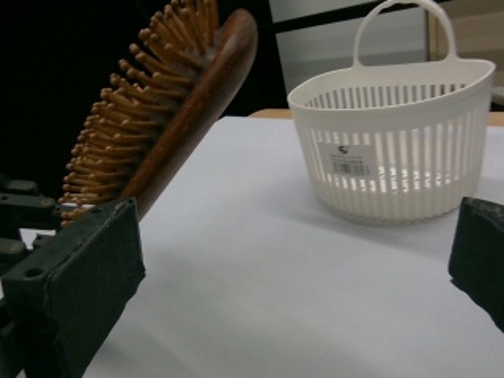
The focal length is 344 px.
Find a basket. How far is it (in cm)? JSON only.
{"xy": [391, 150], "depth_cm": 23.9}
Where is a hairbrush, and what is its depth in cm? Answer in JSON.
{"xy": [185, 95], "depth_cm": 13.4}
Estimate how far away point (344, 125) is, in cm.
24.6
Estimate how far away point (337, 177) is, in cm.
28.1
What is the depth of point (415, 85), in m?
0.306
